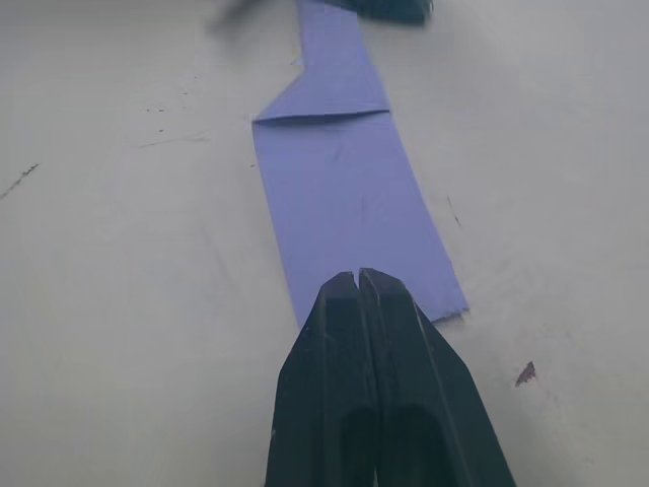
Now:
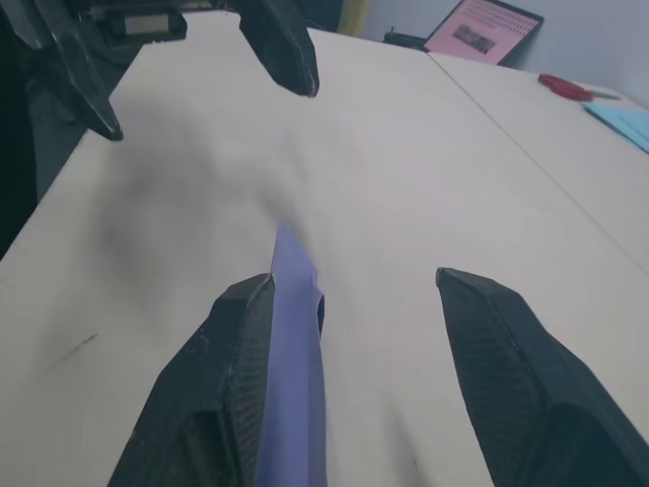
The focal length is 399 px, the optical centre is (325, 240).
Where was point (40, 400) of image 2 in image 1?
[28, 295]
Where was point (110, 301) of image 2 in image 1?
[72, 180]
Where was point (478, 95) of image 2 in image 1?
out of view
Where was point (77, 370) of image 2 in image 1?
[58, 258]
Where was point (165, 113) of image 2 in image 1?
out of view
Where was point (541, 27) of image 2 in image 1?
out of view
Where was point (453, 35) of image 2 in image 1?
out of view
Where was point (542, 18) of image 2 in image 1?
out of view
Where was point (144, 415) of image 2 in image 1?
on the gripper
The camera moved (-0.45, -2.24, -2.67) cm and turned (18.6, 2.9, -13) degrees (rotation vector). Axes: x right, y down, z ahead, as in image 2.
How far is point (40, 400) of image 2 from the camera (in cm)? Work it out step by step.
In image 1: (28, 295)
Lens distortion: small
Corrected for the turn = (28, 295) rotated by (-18.6, -2.9, 13) degrees = (-50, 359)
Shift in x = -50 - 40 = -90 px
Pixels from centre = -50 - 325 = -375 px
Depth = (focal length * move right - pixels from centre * move ahead) / shift = (399 * (-0.45) - (-375) * (-2.67)) / (-90) = (-179.55 - 1001.25) / (-90) = -1180.8 / (-90) = 13.1 cm
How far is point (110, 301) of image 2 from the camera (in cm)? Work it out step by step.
In image 1: (72, 180)
Lens distortion: small
Corrected for the turn = (72, 180) rotated by (-18.6, -2.9, 13) degrees = (54, 251)
Shift in x = 54 - 110 = -56 px
Pixels from centre = 54 - 325 = -271 px
Depth = (focal length * move right - pixels from centre * move ahead) / shift = (399 * (-0.45) - (-271) * (-2.67)) / (-56) = (-179.55 - 723.57) / (-56) = -903.12 / (-56) = 16.1 cm
